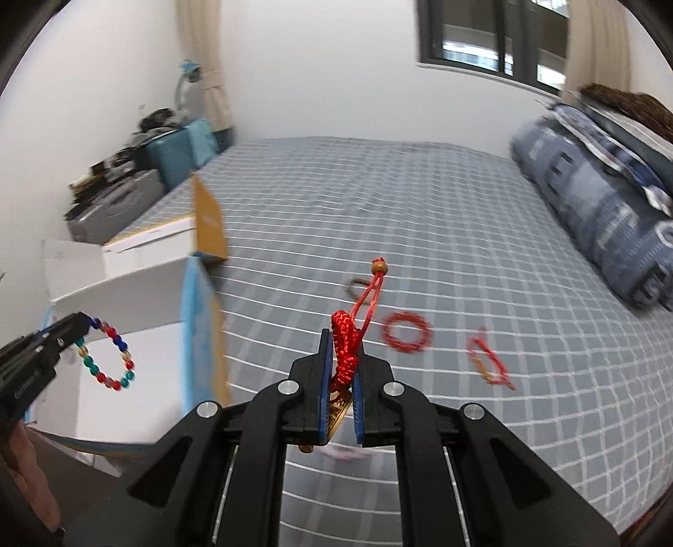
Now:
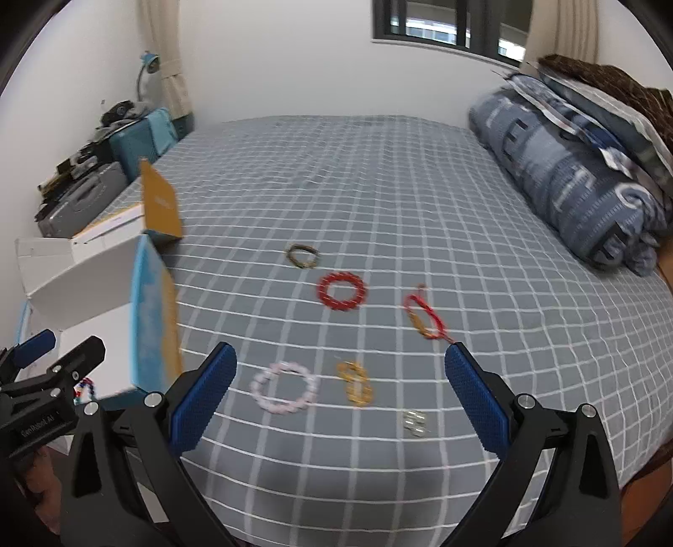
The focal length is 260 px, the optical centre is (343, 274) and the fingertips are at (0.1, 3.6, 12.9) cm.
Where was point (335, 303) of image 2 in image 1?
[401, 345]
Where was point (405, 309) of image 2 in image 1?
[469, 353]
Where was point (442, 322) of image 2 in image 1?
[503, 367]
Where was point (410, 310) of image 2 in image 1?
[474, 354]
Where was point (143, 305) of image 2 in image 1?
[195, 339]
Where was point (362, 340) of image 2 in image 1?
[430, 385]
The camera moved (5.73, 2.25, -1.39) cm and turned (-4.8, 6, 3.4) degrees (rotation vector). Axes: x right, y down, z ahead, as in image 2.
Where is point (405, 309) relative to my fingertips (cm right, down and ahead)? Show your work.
In image 1: (469, 353)
Lens distortion: too large to triangulate
Estimated depth ~ 35.6 cm
Right of the camera ~ 8.7 cm
Down from the camera ~ 5.0 cm
Offset = (right, down, depth) - fingertips = (8.7, 5.0, 35.6) - (0.1, 3.6, 12.9) = (8.6, 1.4, 22.7) cm
Between the fingers? no
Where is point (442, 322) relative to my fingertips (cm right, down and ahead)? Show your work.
In image 1: (503, 367)
Lens distortion: too large to triangulate
Estimated depth ~ 33.2 cm
Right of the camera ~ 13.5 cm
Down from the camera ~ 6.7 cm
Offset = (right, down, depth) - fingertips = (13.5, 6.7, 33.2) - (0.1, 3.6, 12.9) = (13.4, 3.1, 20.3) cm
Between the fingers? no
